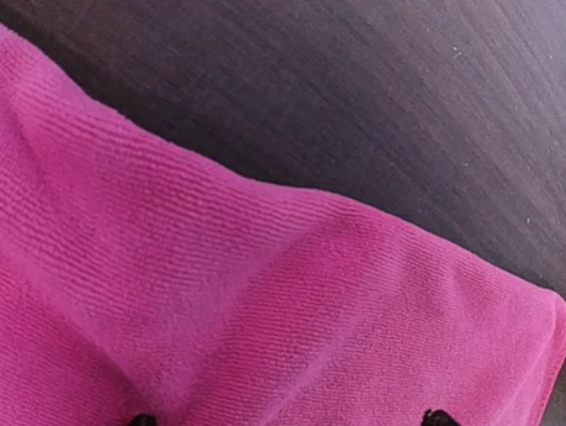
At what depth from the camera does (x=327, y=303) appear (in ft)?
0.361

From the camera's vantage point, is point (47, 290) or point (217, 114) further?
point (217, 114)

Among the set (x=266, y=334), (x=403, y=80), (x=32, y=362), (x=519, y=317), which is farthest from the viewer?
(x=519, y=317)

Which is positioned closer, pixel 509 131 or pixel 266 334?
pixel 266 334

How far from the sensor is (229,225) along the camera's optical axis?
97 mm

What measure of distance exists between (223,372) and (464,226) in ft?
0.384

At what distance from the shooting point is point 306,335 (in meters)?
0.106

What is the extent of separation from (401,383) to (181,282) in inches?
3.32

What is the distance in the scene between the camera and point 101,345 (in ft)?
0.277

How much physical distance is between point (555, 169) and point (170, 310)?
0.779ft

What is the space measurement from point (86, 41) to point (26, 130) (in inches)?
1.13

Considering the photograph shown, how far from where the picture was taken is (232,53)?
11.0 cm

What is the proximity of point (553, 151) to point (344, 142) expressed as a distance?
171 millimetres

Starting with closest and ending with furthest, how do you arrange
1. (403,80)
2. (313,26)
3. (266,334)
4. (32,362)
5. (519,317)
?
1. (32,362)
2. (266,334)
3. (313,26)
4. (403,80)
5. (519,317)

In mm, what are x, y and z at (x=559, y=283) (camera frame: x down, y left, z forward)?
(45, -175, 223)

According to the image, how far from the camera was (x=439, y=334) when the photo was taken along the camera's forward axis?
0.459 ft

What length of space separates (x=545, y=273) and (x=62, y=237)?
0.793ft

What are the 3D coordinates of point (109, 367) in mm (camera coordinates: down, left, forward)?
(35, 40, 85)

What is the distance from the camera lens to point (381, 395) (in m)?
0.125

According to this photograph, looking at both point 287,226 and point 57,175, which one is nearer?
point 57,175

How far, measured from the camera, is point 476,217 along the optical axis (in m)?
0.169

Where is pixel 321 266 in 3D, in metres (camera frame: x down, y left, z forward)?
(0.014, -0.010, 0.111)

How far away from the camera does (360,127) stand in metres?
0.134
